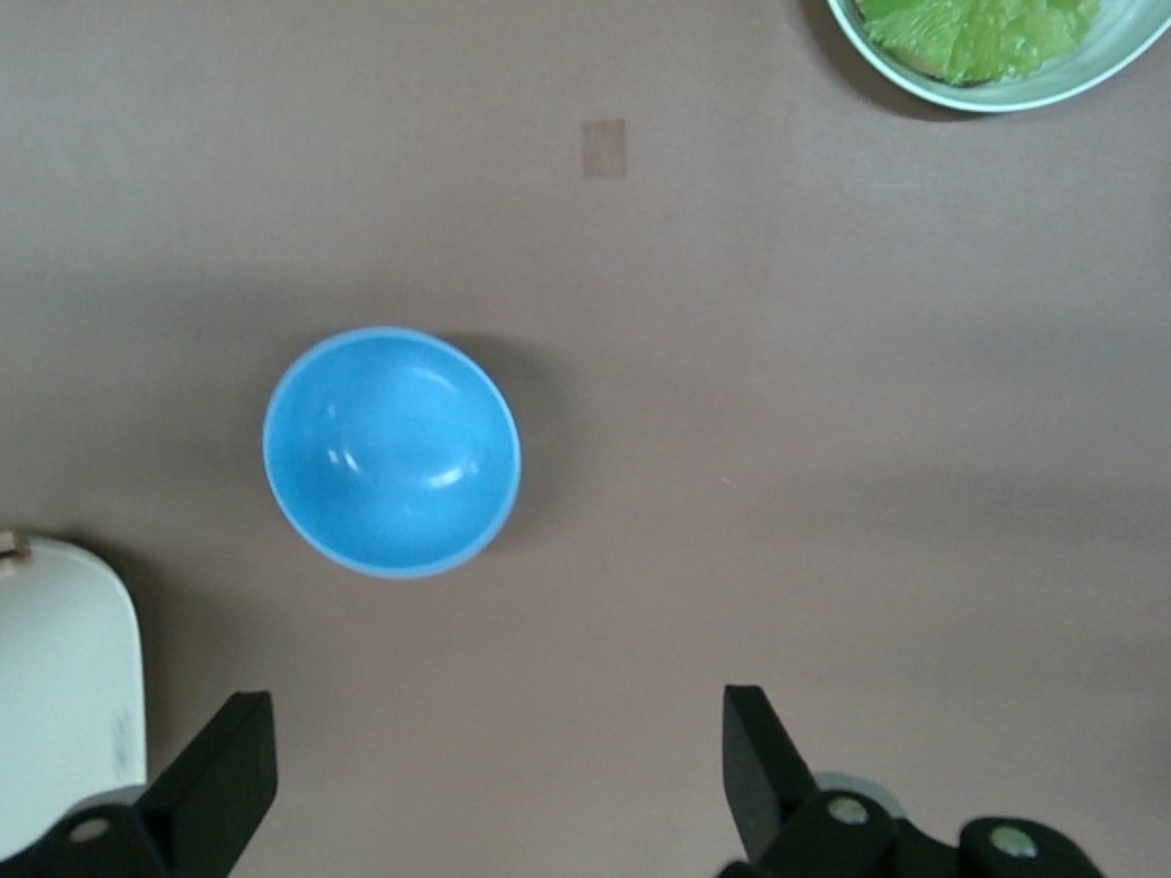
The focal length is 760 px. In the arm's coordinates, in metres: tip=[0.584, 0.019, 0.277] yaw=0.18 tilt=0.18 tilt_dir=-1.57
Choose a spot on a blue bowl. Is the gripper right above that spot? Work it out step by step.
Blue bowl: at (390, 441)
Spot straight below the gripper: (548, 392)
Offset right in the image ≈ -0.093 m
Offset up in the image ≈ -0.028 m
Image right, in the arm's axes = (cos(yaw), sin(yaw)) = (cos(0.18), sin(0.18)) = (0.984, 0.179)
Image up, in the arm's axes = (-sin(yaw), cos(yaw)) = (-0.179, 0.984)
Move = offset right × image right + offset up × image up = -0.093 × (0.984, 0.179) + (-0.028) × (-0.179, 0.984) = (-0.086, -0.044) m
Target = tip + move = (0.584, 0.019) + (-0.086, -0.044) = (0.498, -0.025) m
Length of the move = √((-0.086)² + (-0.044)²) = 0.097 m
Lined up (within 0.02 m)? 0.097 ≥ 0.02, so no
